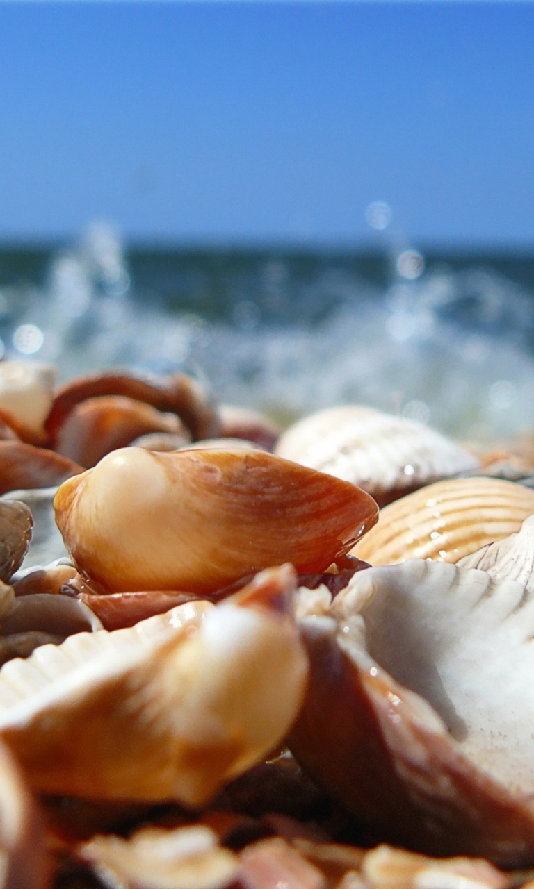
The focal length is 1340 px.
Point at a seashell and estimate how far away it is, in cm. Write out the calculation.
Position in the image: (204, 517)
Edge pixels: (57, 523), (375, 512)
Size in pixels = √((375 - 57)² + (523 - 512)²) = 318 px
Physical size ≈ 2.6 cm
Distance from the camera = focal length × physical size / size in pixels = 1340 × 2.6 / 318 = 11.0 cm
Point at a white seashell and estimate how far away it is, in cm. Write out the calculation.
Position in the image: (373, 450)
Edge pixels: (280, 435), (478, 466)
Size in pixels = √((478 - 280)² + (466 - 435)²) = 200 px
Physical size ≈ 2.5 cm
Distance from the camera = focal length × physical size / size in pixels = 1340 × 2.5 / 200 = 16.8 cm
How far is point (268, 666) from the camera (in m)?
0.09
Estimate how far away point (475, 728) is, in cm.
10.4
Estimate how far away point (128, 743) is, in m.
0.09
